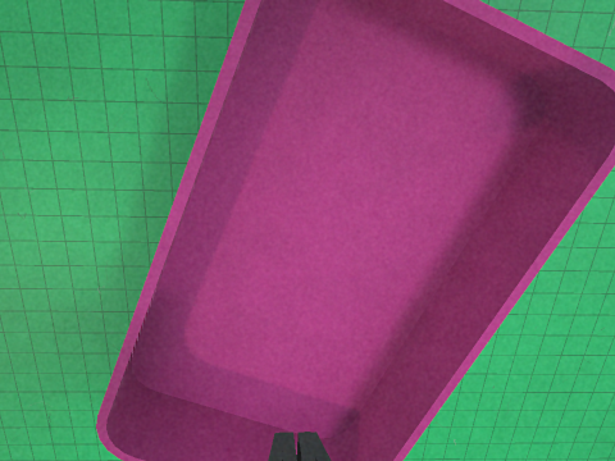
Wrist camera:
For a straight-on approach to the point at (99, 92), shift the end effector 0.071 m to the left and 0.072 m up.
Compared with the jaws, the tray at (356, 226) is off to the right.
The separation between the fingertips and the point at (587, 135) measures 0.149 m.
The axial distance from the jaws to the tray at (356, 226) is 0.107 m.
Projected onto the approach axis, the distance from the fingertips to the point at (99, 92) comes to 0.111 m.
